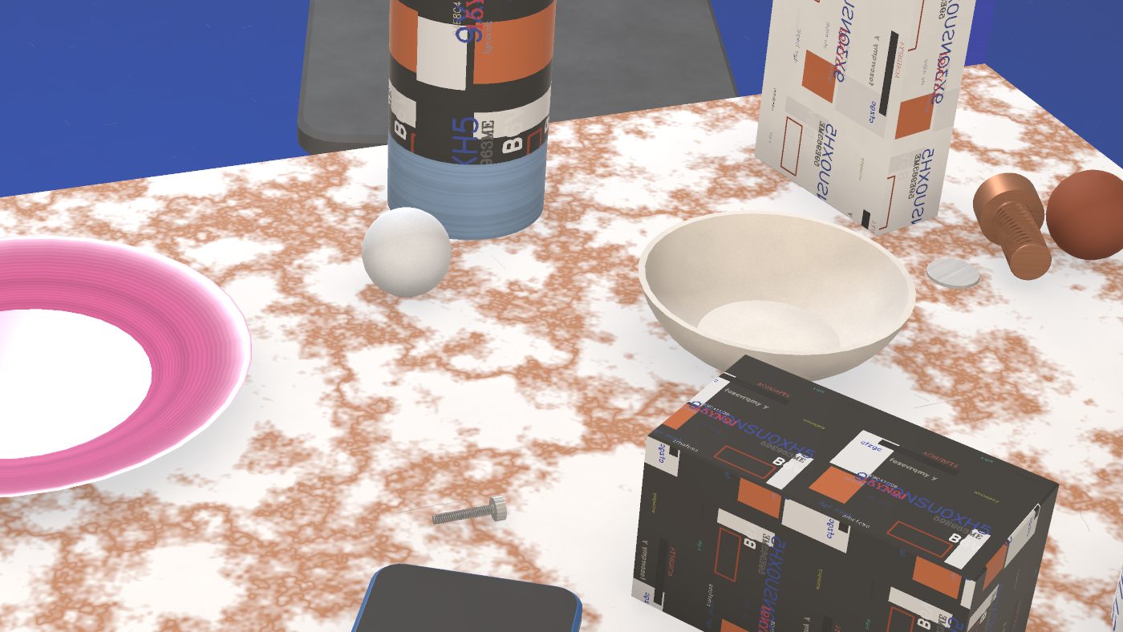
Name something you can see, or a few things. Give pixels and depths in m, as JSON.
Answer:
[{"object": "ball", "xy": [406, 252], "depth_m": 0.886}, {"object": "bolt", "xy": [1014, 223], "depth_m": 0.953}]

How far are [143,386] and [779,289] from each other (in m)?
0.286

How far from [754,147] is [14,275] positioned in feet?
1.259

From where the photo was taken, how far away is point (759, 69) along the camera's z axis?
10.460 ft

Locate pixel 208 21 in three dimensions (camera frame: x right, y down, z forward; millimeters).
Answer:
(-557, -466, 3222)

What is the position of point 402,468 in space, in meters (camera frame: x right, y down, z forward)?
(-0.063, 0.060, 0.803)

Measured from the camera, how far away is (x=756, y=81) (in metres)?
3.151

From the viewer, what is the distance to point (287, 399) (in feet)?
2.752

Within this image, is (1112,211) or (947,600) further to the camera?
(1112,211)

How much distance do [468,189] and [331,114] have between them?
1.042 metres

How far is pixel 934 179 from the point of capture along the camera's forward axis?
987 mm

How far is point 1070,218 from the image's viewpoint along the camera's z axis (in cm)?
95.3

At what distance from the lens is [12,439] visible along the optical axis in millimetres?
798

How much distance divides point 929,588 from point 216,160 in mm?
2273

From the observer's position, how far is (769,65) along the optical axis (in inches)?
39.98

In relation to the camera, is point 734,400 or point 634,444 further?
point 634,444

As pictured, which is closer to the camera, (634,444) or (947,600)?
(947,600)

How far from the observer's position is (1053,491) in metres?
0.692
